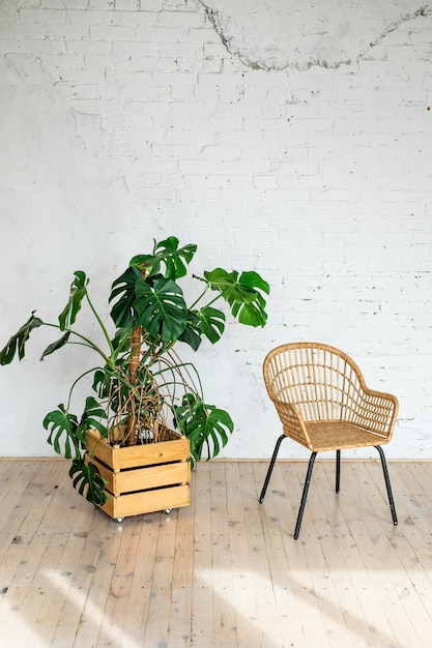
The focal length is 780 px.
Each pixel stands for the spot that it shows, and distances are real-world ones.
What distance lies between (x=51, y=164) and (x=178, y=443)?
1.61 meters

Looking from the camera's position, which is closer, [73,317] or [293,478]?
[73,317]

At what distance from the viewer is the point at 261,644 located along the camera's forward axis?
7.72 feet

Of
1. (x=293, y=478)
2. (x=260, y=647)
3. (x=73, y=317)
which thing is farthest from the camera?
(x=293, y=478)

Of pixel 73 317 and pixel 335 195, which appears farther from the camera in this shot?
pixel 335 195

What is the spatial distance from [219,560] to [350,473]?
1226 mm

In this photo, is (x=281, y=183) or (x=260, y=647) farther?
(x=281, y=183)

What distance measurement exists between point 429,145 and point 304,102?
26.6 inches

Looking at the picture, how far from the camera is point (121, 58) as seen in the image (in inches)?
153

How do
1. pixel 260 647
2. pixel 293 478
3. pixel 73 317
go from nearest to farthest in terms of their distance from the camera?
pixel 260 647 → pixel 73 317 → pixel 293 478

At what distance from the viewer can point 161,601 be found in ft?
8.49

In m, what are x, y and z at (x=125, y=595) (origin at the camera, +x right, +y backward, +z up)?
(-0.30, -2.63, -0.92)

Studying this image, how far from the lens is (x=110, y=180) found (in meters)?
3.95

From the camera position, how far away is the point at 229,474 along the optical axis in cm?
390

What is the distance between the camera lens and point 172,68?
3893 mm

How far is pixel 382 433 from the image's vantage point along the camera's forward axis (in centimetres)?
327

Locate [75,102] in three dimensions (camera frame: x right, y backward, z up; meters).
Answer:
(-0.70, -3.90, 1.11)

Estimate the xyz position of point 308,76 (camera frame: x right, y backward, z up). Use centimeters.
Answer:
(46, -392, 125)

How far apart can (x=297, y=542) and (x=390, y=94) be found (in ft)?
7.45

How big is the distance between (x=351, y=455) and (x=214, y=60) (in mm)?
2158

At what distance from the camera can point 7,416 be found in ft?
13.4

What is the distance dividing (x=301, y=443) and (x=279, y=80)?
1.86 metres

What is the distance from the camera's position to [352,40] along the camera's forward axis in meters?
3.90
